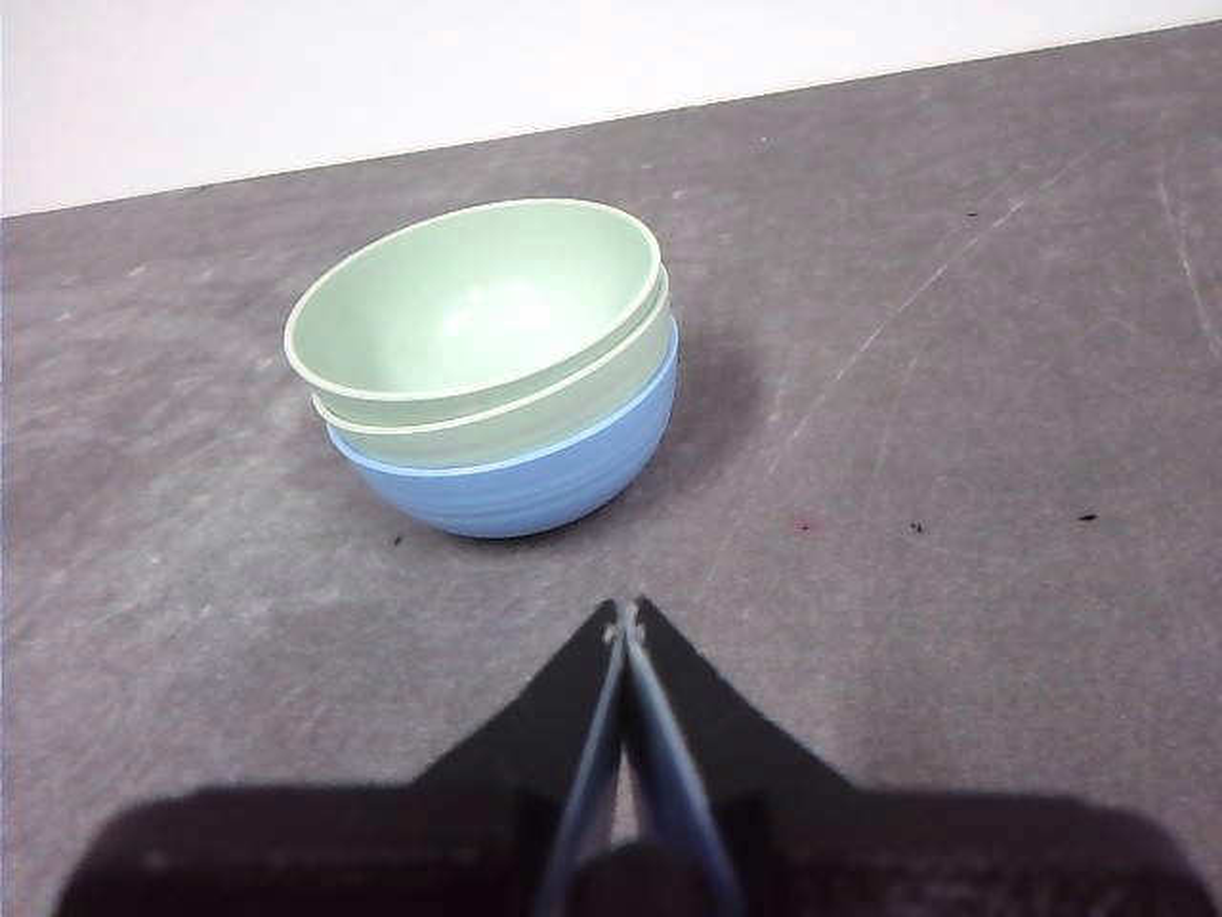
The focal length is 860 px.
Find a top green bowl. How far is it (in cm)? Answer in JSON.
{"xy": [472, 306], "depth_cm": 37.9}
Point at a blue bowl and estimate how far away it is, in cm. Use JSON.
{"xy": [531, 491], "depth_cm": 28.6}
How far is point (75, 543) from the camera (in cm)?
38.3
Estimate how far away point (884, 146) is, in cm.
56.2
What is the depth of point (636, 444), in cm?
29.9
